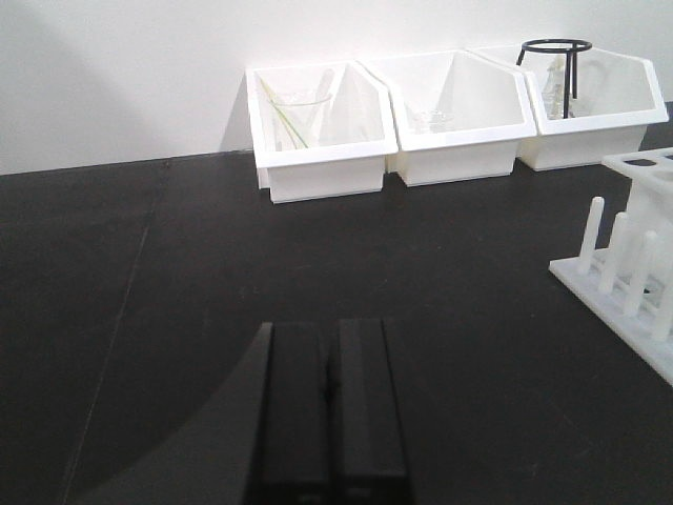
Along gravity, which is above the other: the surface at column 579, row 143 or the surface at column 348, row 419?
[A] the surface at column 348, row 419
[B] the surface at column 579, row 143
A
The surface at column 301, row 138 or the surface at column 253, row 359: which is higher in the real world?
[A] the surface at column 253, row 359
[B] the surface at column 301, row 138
A
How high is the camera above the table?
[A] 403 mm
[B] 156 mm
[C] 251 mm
C
